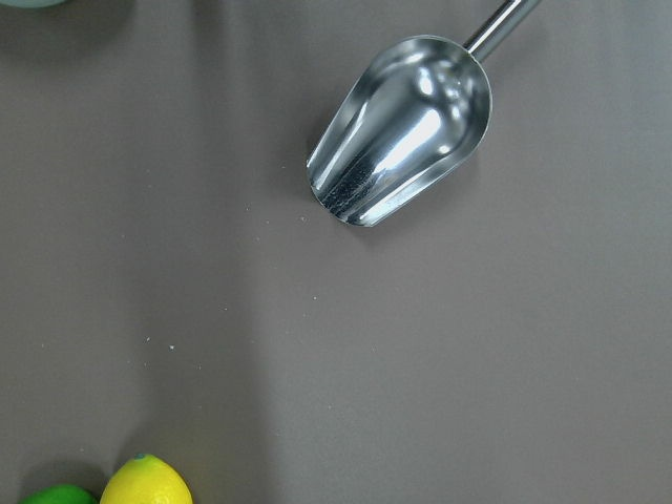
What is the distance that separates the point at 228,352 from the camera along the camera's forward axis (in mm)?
383

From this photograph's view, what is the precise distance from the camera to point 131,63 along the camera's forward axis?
1.242 feet

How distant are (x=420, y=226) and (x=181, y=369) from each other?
22.0 cm

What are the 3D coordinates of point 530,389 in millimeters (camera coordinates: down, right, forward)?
(110, 154, 387)

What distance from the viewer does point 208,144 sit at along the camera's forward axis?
380 millimetres

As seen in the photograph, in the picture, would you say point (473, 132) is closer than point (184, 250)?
Yes

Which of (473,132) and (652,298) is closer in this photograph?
(473,132)

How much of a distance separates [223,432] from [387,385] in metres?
0.136

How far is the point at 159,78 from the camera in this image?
37.9cm

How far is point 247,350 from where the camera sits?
1.258 ft

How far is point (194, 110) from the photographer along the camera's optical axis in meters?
0.380

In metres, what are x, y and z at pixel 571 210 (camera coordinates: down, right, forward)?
(-0.032, 0.186, 0.384)

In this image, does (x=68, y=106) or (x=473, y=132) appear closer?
(x=473, y=132)

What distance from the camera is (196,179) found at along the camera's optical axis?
38.1cm

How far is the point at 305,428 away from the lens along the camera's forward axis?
0.385m

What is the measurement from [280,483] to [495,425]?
0.176 m

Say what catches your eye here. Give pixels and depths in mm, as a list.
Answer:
- steel scoop [404,126]: 355 mm

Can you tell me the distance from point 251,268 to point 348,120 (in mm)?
136
